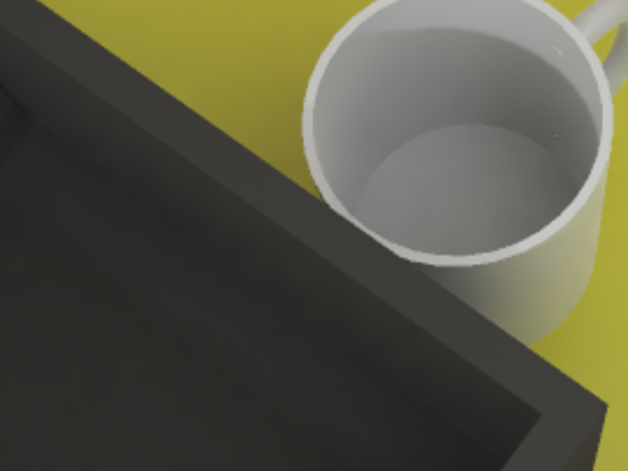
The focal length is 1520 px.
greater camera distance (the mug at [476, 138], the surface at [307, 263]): the mug at [476, 138]
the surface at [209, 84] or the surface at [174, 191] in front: the surface at [174, 191]
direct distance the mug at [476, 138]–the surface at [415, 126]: 2.3 cm
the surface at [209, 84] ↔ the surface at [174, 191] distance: 8.8 cm
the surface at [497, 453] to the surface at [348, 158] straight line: 11.1 cm
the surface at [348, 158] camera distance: 51.5 cm
